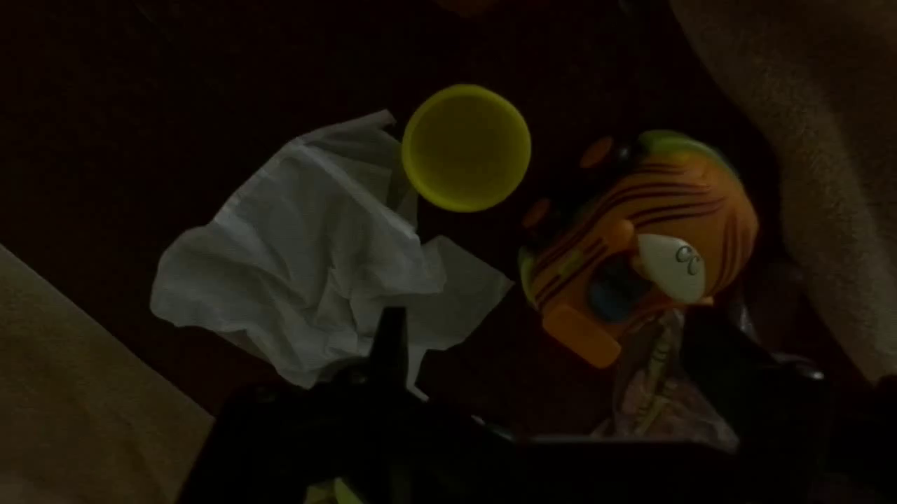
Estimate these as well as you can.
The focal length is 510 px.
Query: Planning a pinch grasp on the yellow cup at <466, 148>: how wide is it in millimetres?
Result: About 59mm
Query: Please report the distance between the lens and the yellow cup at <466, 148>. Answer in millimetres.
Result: About 260mm
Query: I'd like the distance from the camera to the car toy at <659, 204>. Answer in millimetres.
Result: About 232mm
